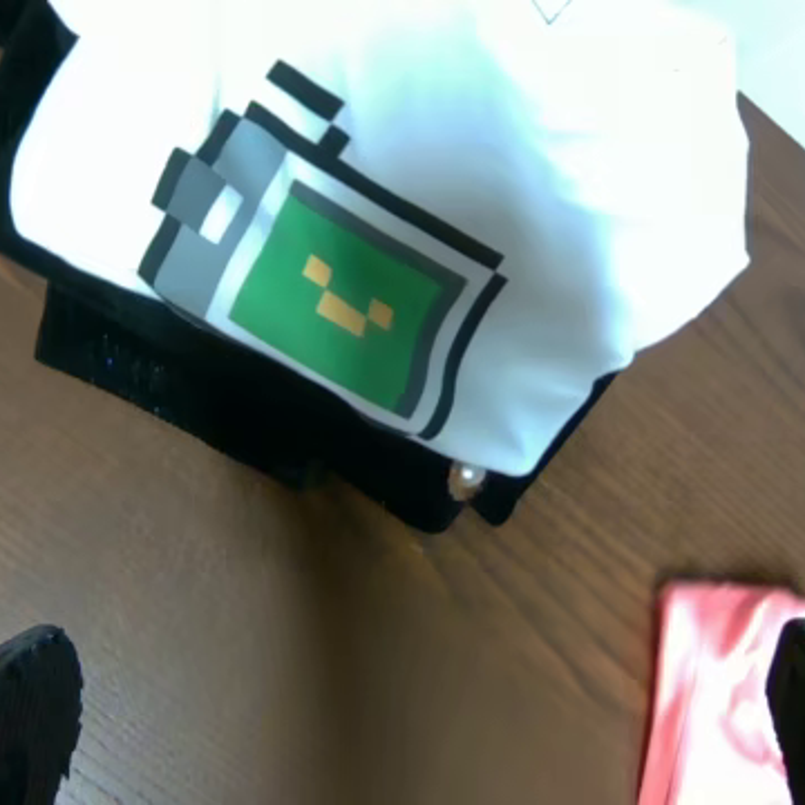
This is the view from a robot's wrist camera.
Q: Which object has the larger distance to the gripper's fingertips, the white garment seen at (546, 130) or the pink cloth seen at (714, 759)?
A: The pink cloth
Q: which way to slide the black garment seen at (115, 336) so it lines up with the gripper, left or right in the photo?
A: Right
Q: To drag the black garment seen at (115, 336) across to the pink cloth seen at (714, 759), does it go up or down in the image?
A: Down
